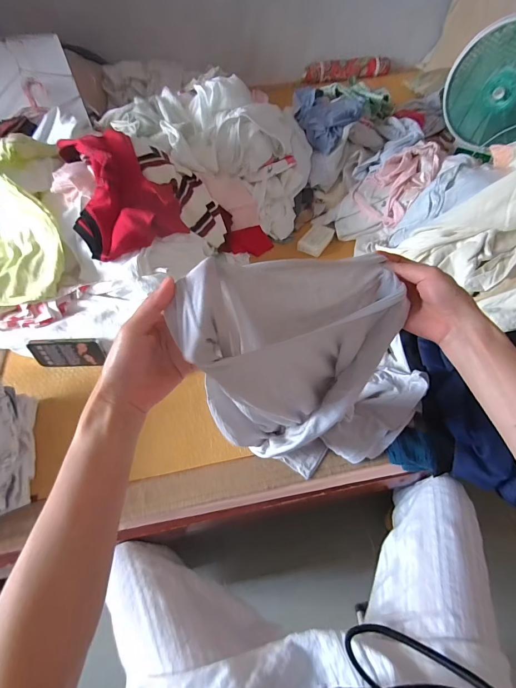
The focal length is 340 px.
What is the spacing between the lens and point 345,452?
0.571 m

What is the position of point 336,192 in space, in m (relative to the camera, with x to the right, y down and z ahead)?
(0.229, -0.441, 0.978)

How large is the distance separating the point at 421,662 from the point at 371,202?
0.906 metres

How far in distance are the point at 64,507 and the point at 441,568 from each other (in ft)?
1.620

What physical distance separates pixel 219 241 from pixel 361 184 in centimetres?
42.7

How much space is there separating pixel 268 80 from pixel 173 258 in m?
1.287

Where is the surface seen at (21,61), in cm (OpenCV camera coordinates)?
(-67.0, -80.1, 95.2)

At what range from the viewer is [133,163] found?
70.6 cm

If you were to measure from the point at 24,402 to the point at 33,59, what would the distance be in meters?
1.001

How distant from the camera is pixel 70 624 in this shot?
22.3cm

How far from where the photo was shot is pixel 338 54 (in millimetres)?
1414

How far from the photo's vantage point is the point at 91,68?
1199 millimetres

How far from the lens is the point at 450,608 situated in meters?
0.430

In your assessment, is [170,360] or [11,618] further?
[170,360]

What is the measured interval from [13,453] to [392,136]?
1.243m

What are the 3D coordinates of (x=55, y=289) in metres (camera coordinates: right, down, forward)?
(-0.404, -0.109, 0.670)

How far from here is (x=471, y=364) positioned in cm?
32.3

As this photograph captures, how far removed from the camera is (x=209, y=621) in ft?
1.572

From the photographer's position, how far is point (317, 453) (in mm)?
588

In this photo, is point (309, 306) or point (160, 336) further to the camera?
point (309, 306)

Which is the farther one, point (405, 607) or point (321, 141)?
point (321, 141)

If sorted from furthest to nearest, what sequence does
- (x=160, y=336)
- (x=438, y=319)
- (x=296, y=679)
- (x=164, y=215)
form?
(x=164, y=215) > (x=296, y=679) > (x=438, y=319) > (x=160, y=336)

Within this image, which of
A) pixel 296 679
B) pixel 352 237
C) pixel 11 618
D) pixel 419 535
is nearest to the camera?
pixel 11 618
